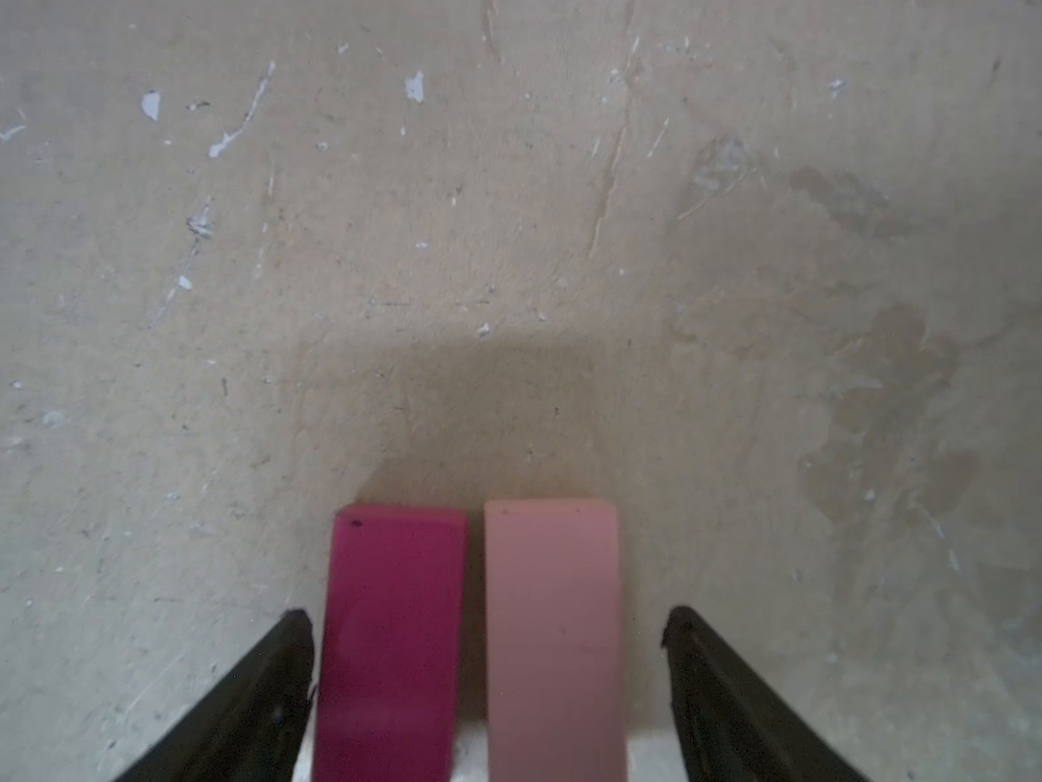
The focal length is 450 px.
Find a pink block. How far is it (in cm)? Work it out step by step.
Position in the image: (397, 562)
Opposite edges: (323, 641), (457, 651)
Size in the image = sqrt((457 - 323)^2 + (651 - 641)^2) = 134 px
True size: about 2.7 cm
Distance = focal length * true size / size in the image = 450 * 2.7 / 134 = 9.1 cm
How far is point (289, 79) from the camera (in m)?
0.123
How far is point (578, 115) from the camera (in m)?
0.124
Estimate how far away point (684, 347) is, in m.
0.118
